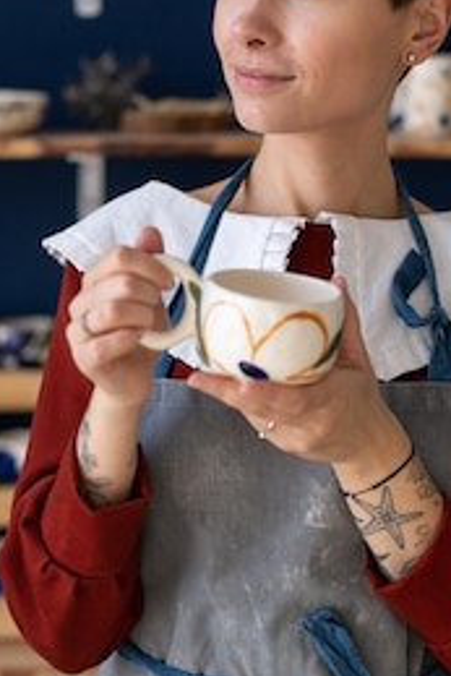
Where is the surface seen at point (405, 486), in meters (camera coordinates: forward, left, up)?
(1.22, -0.12, -0.10)

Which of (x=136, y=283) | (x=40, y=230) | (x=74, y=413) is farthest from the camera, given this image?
(x=40, y=230)

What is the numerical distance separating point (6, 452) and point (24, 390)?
83mm

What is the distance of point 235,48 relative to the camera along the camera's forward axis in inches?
48.8

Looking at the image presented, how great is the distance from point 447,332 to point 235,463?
0.59 ft

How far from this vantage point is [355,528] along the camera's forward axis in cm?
132

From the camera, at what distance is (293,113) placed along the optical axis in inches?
49.3

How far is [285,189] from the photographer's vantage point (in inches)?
53.8

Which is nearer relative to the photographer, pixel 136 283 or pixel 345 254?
pixel 136 283

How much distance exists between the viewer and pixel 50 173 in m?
2.39

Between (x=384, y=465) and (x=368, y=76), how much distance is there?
0.27 m

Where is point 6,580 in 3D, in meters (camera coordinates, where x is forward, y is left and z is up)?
(1.31, 0.16, -0.17)

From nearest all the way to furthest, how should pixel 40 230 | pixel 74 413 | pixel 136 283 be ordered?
pixel 136 283
pixel 74 413
pixel 40 230

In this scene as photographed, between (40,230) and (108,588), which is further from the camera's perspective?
(40,230)

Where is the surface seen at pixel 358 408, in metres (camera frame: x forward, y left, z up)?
(1.17, -0.08, -0.04)

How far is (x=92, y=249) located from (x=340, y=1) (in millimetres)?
262

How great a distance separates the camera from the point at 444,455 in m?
1.32

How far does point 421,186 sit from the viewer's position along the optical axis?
242cm

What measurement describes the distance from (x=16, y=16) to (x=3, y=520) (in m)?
0.65

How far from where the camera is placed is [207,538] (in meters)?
1.33

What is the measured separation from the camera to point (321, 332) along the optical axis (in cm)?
111

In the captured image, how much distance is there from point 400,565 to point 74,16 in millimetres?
1290

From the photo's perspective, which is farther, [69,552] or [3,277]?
[3,277]
